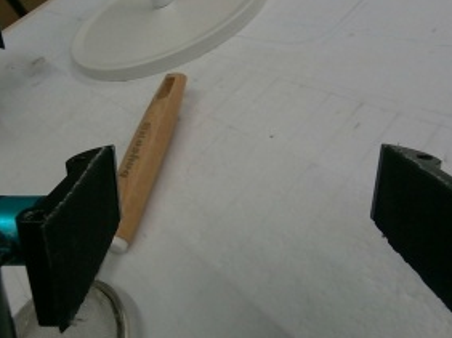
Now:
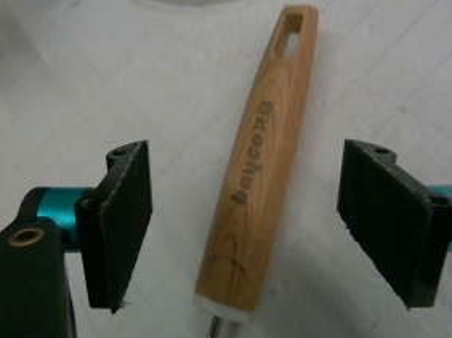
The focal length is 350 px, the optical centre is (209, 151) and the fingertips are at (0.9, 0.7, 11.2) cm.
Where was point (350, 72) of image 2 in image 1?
[206, 110]
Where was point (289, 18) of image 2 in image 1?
[168, 80]
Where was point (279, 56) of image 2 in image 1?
[158, 99]
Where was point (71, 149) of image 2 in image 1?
[20, 176]
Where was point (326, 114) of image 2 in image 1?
[190, 135]
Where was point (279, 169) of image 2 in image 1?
[151, 158]
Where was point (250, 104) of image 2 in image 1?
[139, 126]
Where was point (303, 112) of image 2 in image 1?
[172, 132]
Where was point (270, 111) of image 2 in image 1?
[148, 127]
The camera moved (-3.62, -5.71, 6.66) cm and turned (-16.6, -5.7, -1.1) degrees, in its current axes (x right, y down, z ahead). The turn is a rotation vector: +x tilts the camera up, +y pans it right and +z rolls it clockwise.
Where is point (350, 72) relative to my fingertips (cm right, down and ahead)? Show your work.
In image 1: (206, 110)
Lens distortion: small
Corrected for the turn = (206, 110) rotated by (16.6, 5.7, 1.1) degrees = (244, 0)
Parallax in x = 244 - 350 = -106 px
Pixels from centre = 244 - 209 = 35 px
Depth = (focal length * move right - pixels from centre * move ahead) / parallax = (350 * (-3.62) - 35 * 6.66) / (-106) = (-1267 - 233.1) / (-106) = -1500.1 / (-106) = 14.2 cm
Right of the camera = (x - centre x) * depth / focal length = (350 - 209) * 14.2 / 350 = 5.7 cm
Down from the camera = (y - centre y) * depth / focal length = (72 - 151) * 14.2 / 350 = -3.2 cm
From the fingertips = (right, down, depth) - fingertips = (5.7, -3.2, 14.2) - (0.9, 0.7, 11.2) = (4.8, -3.9, 3.0) cm
Would the fingertips close on that exact spot? no
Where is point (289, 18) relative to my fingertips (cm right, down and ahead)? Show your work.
In image 1: (168, 80)
Lens distortion: small
Corrected for the turn = (168, 80) rotated by (16.6, 5.7, 1.1) degrees = (203, -35)
Parallax in x = 203 - 289 = -86 px
Pixels from centre = 203 - 209 = -6 px
Depth = (focal length * move right - pixels from centre * move ahead) / parallax = (350 * (-3.62) - (-6) * 6.66) / (-86) = (-1267 - (-39.96)) / (-86) = -1227.04 / (-86) = 14.3 cm
Right of the camera = (x - centre x) * depth / focal length = (289 - 209) * 14.3 / 350 = 3.3 cm
Down from the camera = (y - centre y) * depth / focal length = (18 - 151) * 14.3 / 350 = -5.4 cm
From the fingertips = (right, down, depth) - fingertips = (3.3, -5.4, 14.3) - (0.9, 0.7, 11.2) = (2.4, -6.1, 3.1) cm
Would the fingertips close on that exact spot? no
